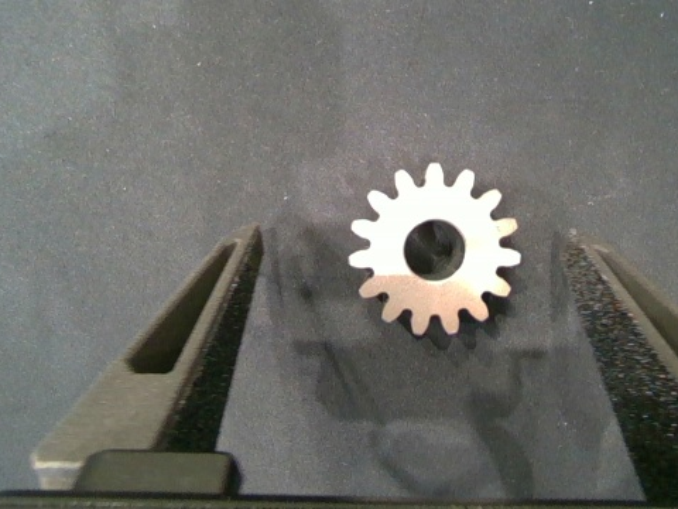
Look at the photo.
Q: Give me the direct distance from the gear at pixel (434, 248) to the spot at (58, 405). In centimeters, please.
A: It comes to 13 cm.
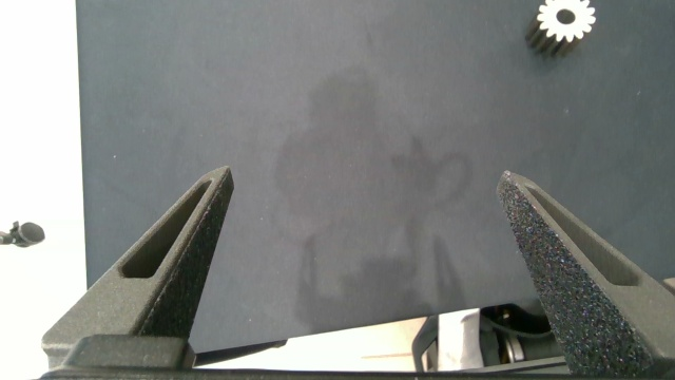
Q: Give me the direct distance from the spot at (431, 282) to the spot at (502, 140). In centimeters, please.
A: It comes to 13 cm.
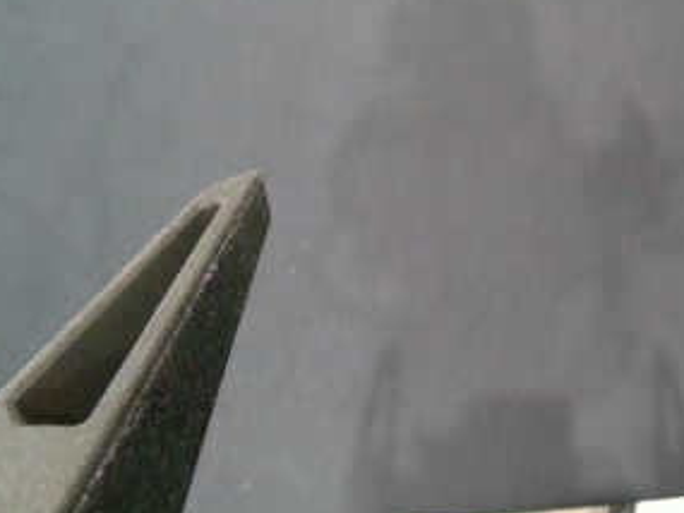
Q: Give me the direct distance from the spot at (157, 432) to the spot at (490, 274). In centimeters, please.
A: It comes to 23 cm.
